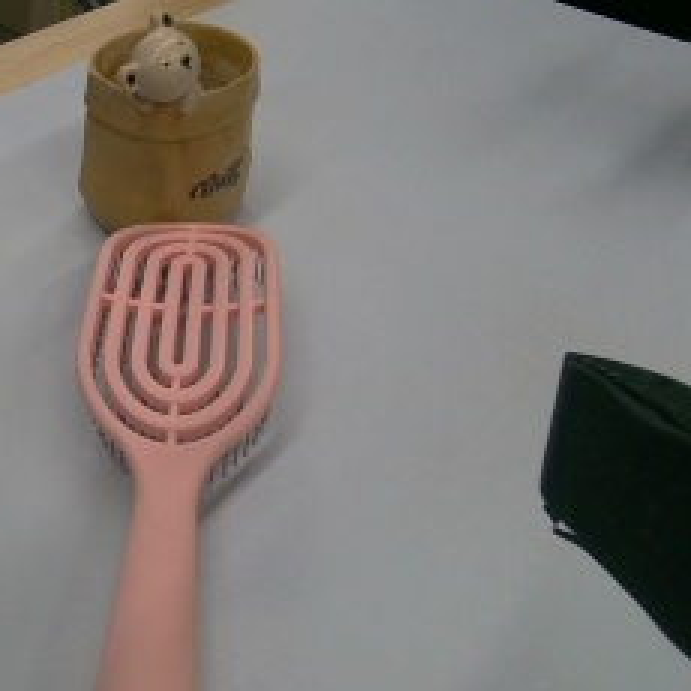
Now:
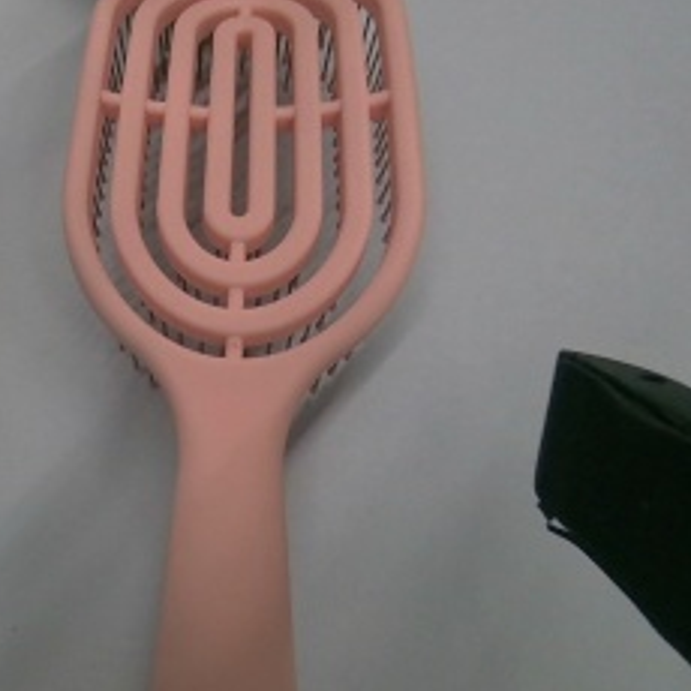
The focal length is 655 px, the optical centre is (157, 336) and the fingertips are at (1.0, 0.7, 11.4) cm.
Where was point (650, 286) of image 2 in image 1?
[447, 421]
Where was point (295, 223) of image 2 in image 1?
[210, 368]
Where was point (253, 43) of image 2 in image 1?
[193, 270]
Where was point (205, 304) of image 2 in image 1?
[156, 413]
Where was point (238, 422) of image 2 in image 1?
[172, 479]
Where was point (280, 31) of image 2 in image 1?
[209, 264]
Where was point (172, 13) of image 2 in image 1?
[147, 251]
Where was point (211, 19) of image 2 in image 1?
[170, 256]
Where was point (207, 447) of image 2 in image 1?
[153, 496]
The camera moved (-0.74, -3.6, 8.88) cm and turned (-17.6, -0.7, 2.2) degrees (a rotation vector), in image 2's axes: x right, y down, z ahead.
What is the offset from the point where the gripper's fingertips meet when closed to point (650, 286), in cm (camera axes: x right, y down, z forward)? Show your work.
Match in image 1: (447, 421)
Lens distortion: small
With the camera's turn undone = (447, 421) rotated by (17.6, 0.7, -2.2) degrees = (459, 206)
Disparity in x = 459 − 650 = -191 px
Pixels from centre = 459 − 157 = 302 px
Depth = (focal length × move right − pixels from centre × move ahead) ÷ disparity = (655 × (-0.74) − 302 × 8.88) ÷ (-191) = (-484.7 − 2681.76) ÷ (-191) = -3166.46 ÷ (-191) = 16.6 cm
Right of the camera ≈ 12.7 cm
Down from the camera ≈ -1.3 cm
From the fingertips = (right, down, depth) − fingertips = (12.7, -1.3, 16.6) − (1.0, 0.7, 11.4) = (11.7, -2.0, 5.2) cm
Is that point where the fingertips would close? no
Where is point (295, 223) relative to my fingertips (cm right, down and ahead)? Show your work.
Match in image 1: (210, 368)
Lens distortion: small
With the camera's turn undone = (210, 368) rotated by (17.6, 0.7, -2.2) degrees = (217, 161)
Disparity in x = 217 − 295 = -78 px
Pixels from centre = 217 − 157 = 60 px
Depth = (focal length × move right − pixels from centre × move ahead) ÷ disparity = (655 × (-0.74) − 60 × 8.88) ÷ (-78) = (-484.7 − 532.8) ÷ (-78) = -1017.5 ÷ (-78) = 13.0 cm
Right of the camera = (x − centre x) × depth ÷ focal length = (295 − 157) × 13.0 ÷ 655 = 2.7 cm
Down from the camera = (y − centre y) × depth ÷ focal length = (223 − 336) × 13.0 ÷ 655 = -2.2 cm
From the fingertips = (right, down, depth) − fingertips = (2.7, -2.2, 13.0) − (1.0, 0.7, 11.4) = (1.7, -2.9, 1.6) cm
Is that point where the fingertips would close? no
